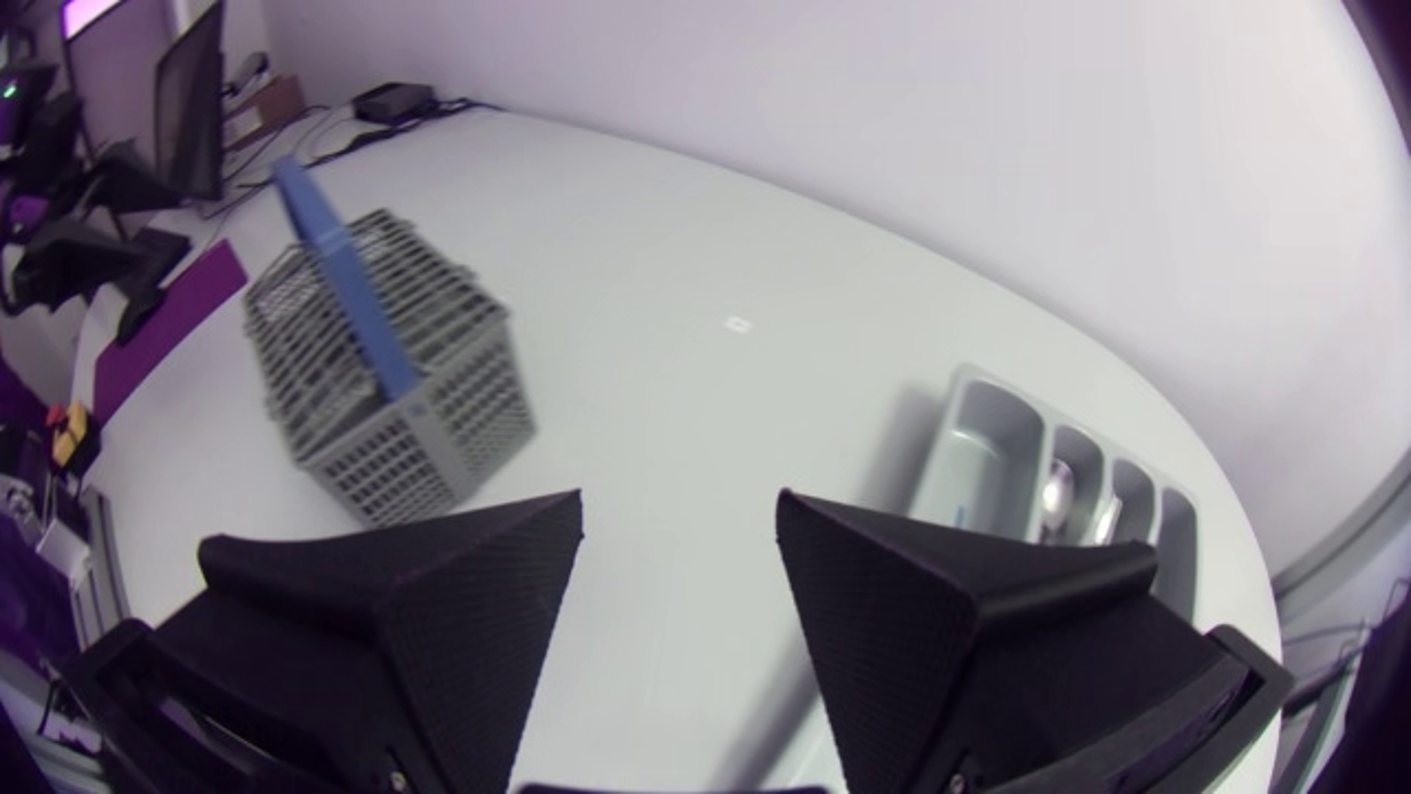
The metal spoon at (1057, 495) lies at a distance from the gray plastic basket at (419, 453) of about 17.2 inches.
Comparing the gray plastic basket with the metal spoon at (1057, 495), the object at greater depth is the metal spoon.
